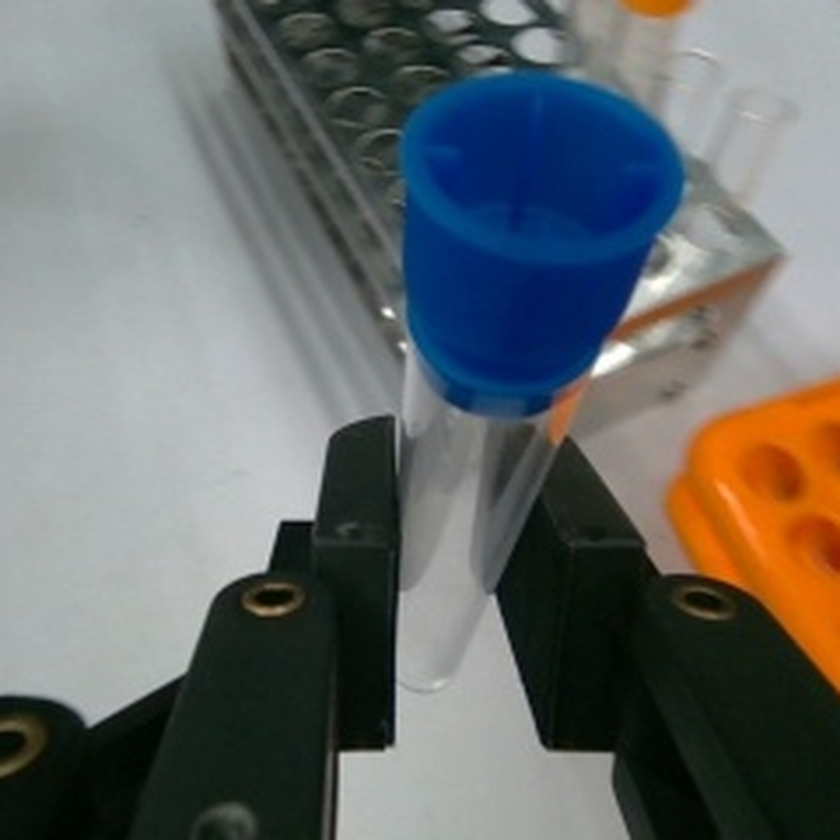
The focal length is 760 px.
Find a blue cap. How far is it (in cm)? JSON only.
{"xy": [540, 166], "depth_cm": 4.9}
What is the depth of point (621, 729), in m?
0.074
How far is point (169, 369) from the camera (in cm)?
29.3
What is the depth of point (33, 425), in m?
0.283
